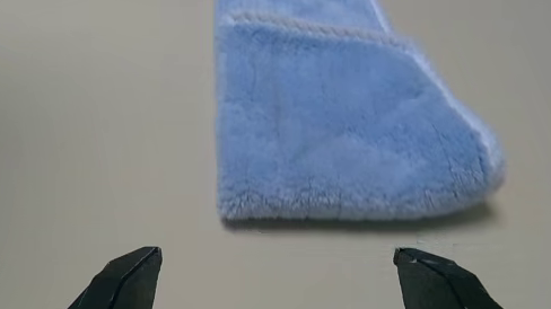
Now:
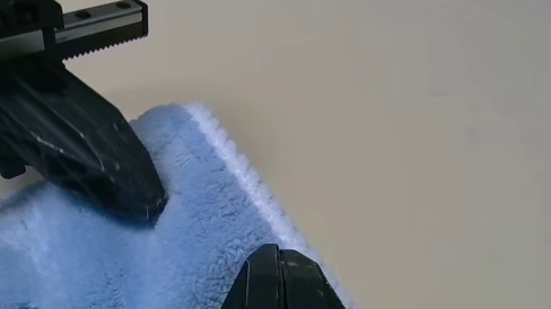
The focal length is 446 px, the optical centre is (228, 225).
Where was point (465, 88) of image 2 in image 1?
out of view
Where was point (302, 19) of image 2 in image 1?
out of view
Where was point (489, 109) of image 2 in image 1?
out of view
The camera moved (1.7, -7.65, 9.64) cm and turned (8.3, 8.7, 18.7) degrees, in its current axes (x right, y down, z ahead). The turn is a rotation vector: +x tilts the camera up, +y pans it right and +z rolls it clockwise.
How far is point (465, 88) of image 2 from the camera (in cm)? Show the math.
Same point in image 1: out of view, so can't triangulate
Depth by eye ≈ 27.5 cm
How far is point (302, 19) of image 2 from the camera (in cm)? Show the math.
Same point in image 1: out of view, so can't triangulate
Depth by eye ≈ 37.9 cm
